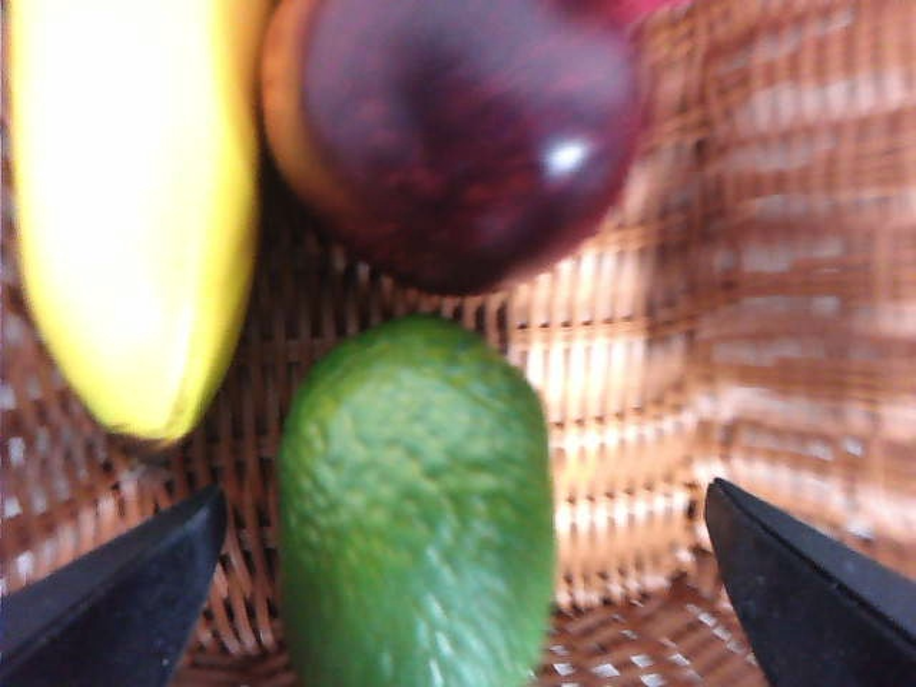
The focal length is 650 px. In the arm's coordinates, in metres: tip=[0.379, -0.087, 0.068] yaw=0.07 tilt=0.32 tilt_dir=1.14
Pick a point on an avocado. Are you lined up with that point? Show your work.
Avocado: pixel (414, 515)
Going straight down, the gripper lands at: (474, 500)
Offset right in the picture ≈ -0.013 m
Offset up in the picture ≈ 0.005 m, after correcting for the viewing angle (in raw pixels, the point is below the landing spot)
Picture right, in the arm's axes = (cos(yaw), sin(yaw)) = (cos(0.07), sin(0.07)) = (0.998, 0.070)
Picture up, in the arm's axes = (-sin(yaw), cos(yaw)) = (-0.070, 0.998)
Move = offset right × picture right + offset up × picture up = -0.013 × (0.998, 0.070) + 0.005 × (-0.070, 0.998) = (-0.013, 0.004) m
New position = tip + move = (0.379, -0.087) + (-0.013, 0.004) = (0.366, -0.083) m
Distance to move = √((-0.013)² + 0.004²) = 0.014 m
Lined up (within 0.02 m)? 0.014 < 0.02, so yes
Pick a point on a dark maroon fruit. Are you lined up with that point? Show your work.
Dark maroon fruit: pixel (458, 128)
Going straight down, the gripper lands at: (474, 500)
Offset right in the picture ≈ -0.006 m
Offset up in the picture ≈ 0.063 m
Picture right, in the arm's axes = (cos(yaw), sin(yaw)) = (cos(0.07), sin(0.07)) = (0.998, 0.070)
Picture up, in the arm's axes = (-sin(yaw), cos(yaw)) = (-0.070, 0.998)
Move = offset right × picture right + offset up × picture up = -0.006 × (0.998, 0.070) + 0.063 × (-0.070, 0.998) = (-0.010, 0.062) m
New position = tip + move = (0.379, -0.087) + (-0.010, 0.062) = (0.369, -0.025) m
Distance to move = √((-0.010)² + 0.062²) = 0.063 m
Lined up (within 0.02 m)? 0.063 ≥ 0.02, so no
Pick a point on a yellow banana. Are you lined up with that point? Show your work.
Yellow banana: pixel (136, 215)
Going straight down, the gripper lands at: (474, 500)
Offset right in the picture ≈ -0.055 m
Offset up in the picture ≈ 0.053 m
Picture right, in the arm's axes = (cos(yaw), sin(yaw)) = (cos(0.07), sin(0.07)) = (0.998, 0.070)
Picture up, in the arm's axes = (-sin(yaw), cos(yaw)) = (-0.070, 0.998)
Move = offset right × picture right + offset up × picture up = -0.055 × (0.998, 0.070) + 0.053 × (-0.070, 0.998) = (-0.059, 0.049) m
New position = tip + move = (0.379, -0.087) + (-0.059, 0.049) = (0.320, -0.038) m
Distance to move = √((-0.059)² + 0.049²) = 0.077 m
Lined up (within 0.02 m)? 0.077 ≥ 0.02, so no
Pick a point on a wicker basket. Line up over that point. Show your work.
Wicker basket: pixel (743, 286)
Going straight down, the gripper lands at: (474, 500)
Offset right in the picture ≈ 0.067 m
Offset up in the picture ≈ 0.040 m
Picture right, in the arm's axes = (cos(yaw), sin(yaw)) = (cos(0.07), sin(0.07)) = (0.998, 0.070)
Picture up, in the arm's axes = (-sin(yaw), cos(yaw)) = (-0.070, 0.998)
Move = offset right × picture right + offset up × picture up = 0.067 × (0.998, 0.070) + 0.040 × (-0.070, 0.998) = (0.064, 0.045) m
New position = tip + move = (0.379, -0.087) + (0.064, 0.045) = (0.443, -0.042) m
Distance to move = √(0.064² + 0.045²) = 0.078 m
Lined up before the move (within 0.02 m)? 0.078 ≥ 0.02, so no
